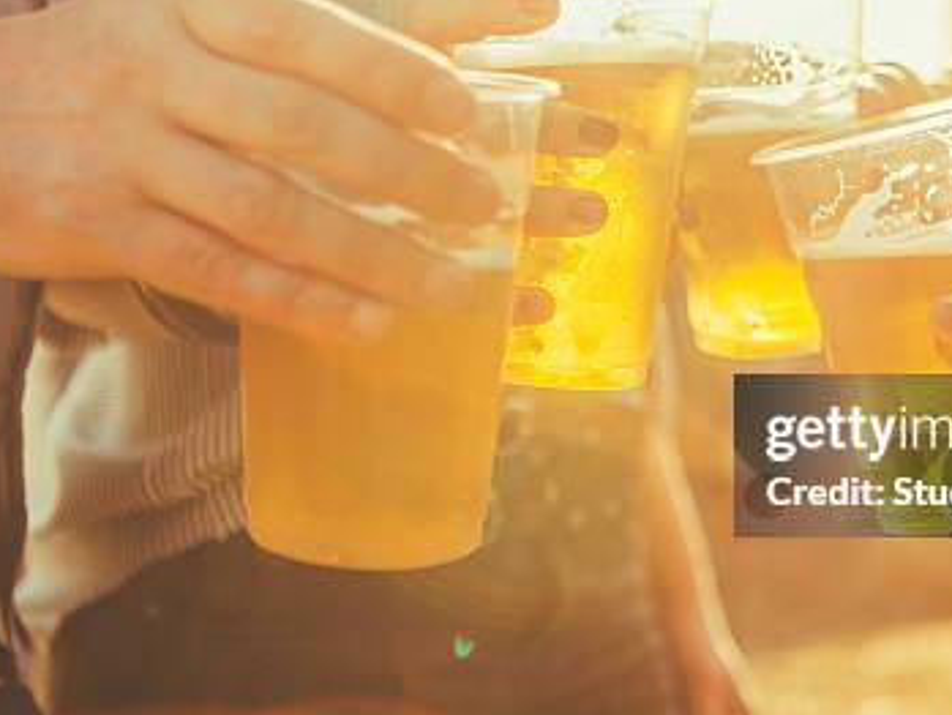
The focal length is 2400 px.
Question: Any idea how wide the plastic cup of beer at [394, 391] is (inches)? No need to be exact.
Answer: Looks like 3 in.

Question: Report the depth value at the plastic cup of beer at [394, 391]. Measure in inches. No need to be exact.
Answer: I'd say 27 in.

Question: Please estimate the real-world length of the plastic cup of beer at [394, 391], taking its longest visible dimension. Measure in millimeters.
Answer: 155 mm end to end.

